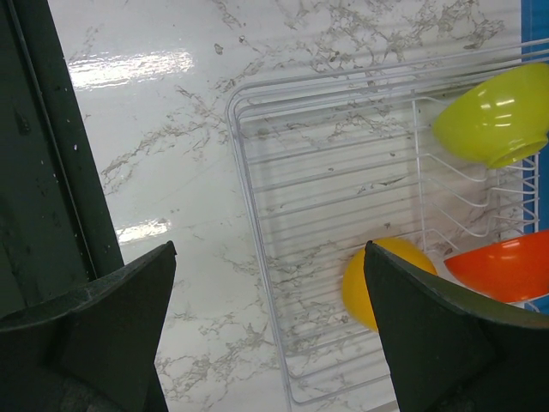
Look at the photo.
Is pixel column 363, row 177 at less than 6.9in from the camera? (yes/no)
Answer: no
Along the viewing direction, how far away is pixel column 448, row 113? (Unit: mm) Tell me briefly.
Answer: From the lens, pixel column 448, row 113 is about 316mm away.
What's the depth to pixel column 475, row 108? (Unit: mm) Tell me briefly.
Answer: Seen from the camera, pixel column 475, row 108 lies at a depth of 297mm.
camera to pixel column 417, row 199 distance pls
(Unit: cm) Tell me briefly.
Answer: From the viewpoint of this photo, pixel column 417, row 199 is 41.0cm away.
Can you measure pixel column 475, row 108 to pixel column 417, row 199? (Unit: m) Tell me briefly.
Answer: The distance from pixel column 475, row 108 to pixel column 417, row 199 is 0.139m.
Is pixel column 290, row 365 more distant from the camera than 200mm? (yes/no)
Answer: yes
